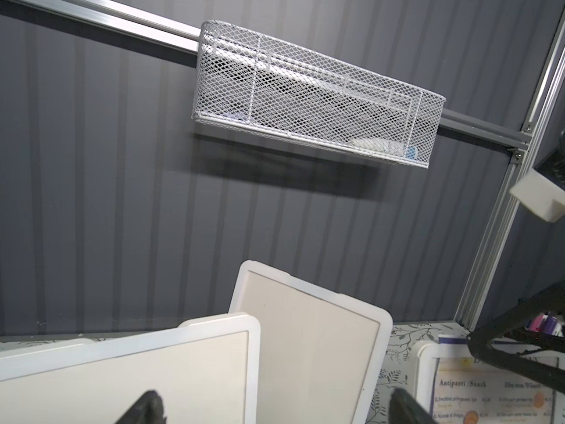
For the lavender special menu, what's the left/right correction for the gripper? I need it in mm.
189 right
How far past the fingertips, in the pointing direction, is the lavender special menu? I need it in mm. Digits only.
99
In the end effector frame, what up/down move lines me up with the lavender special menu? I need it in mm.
149 down
